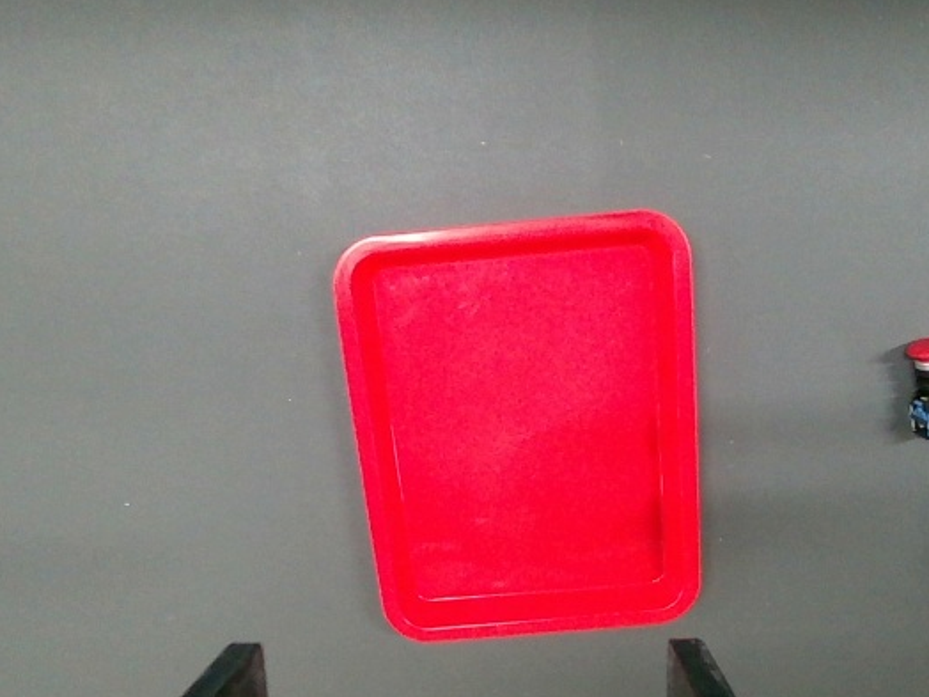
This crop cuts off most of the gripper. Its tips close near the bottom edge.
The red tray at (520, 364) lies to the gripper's right.
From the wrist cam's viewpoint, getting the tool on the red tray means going up.
